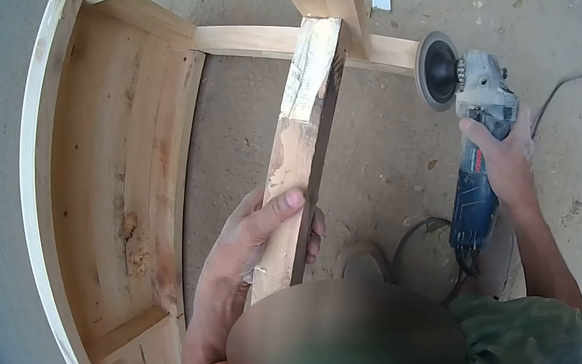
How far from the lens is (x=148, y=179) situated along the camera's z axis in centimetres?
50.1

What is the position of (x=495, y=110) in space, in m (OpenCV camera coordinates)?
(0.218, -0.073, 0.240)

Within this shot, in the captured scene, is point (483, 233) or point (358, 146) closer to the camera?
point (483, 233)

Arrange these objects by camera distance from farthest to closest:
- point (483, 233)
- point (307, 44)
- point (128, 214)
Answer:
point (128, 214) > point (483, 233) > point (307, 44)

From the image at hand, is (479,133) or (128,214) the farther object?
(128,214)

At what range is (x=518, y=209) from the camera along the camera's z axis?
23.6 centimetres

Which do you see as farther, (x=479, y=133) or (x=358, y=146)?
(x=358, y=146)

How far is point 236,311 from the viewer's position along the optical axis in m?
0.300

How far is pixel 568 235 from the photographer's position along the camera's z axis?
17.43 inches

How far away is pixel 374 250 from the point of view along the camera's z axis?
479 mm

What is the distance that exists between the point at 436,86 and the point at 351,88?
0.597 ft

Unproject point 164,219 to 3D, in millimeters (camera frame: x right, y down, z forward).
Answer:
(-244, 77, 505)

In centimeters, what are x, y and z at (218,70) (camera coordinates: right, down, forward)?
(-14.0, -20.1, 48.7)

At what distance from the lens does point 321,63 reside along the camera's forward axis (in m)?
0.229

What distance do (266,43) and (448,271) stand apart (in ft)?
1.811

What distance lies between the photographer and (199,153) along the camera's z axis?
517 millimetres

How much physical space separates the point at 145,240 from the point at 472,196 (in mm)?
575

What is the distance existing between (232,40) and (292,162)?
0.270 meters

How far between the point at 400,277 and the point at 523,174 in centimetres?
31.7

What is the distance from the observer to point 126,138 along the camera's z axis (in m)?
0.430

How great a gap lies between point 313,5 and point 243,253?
218 millimetres

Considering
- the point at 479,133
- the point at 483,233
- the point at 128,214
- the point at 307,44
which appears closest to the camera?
the point at 307,44

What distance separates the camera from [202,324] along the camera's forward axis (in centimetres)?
29.6
